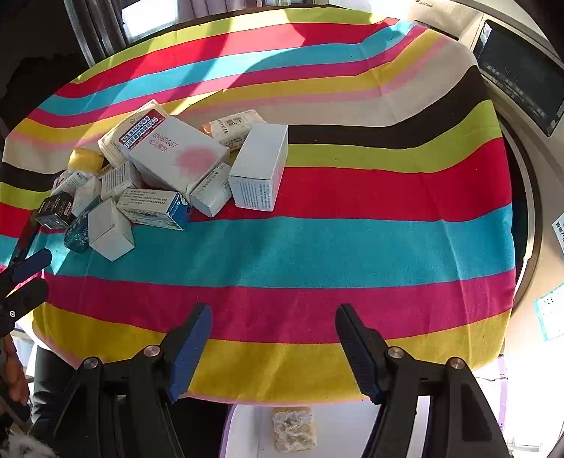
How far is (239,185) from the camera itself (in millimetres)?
192

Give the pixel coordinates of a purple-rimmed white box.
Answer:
(247,434)

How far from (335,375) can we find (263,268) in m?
0.106

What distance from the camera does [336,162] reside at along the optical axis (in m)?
0.249

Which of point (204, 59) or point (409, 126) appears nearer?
point (409, 126)

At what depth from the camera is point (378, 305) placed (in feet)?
0.557

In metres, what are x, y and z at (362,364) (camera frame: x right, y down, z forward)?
(0.032, 0.052, 0.074)

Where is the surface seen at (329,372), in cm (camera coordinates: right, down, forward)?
(3.7, 10.8, 14.6)

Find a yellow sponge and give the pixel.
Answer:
(295, 430)

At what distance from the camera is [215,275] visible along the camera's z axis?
0.187 metres

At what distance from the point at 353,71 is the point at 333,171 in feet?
0.828

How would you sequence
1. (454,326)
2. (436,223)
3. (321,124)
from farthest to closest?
1. (321,124)
2. (436,223)
3. (454,326)

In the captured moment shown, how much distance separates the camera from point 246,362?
5.94 inches

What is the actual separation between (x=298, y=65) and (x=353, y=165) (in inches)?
10.22

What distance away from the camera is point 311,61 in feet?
1.131

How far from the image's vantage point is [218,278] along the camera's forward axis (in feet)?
0.609

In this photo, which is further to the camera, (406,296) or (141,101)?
(141,101)

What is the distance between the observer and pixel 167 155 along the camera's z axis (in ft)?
0.664

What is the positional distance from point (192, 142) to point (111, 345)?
217 mm
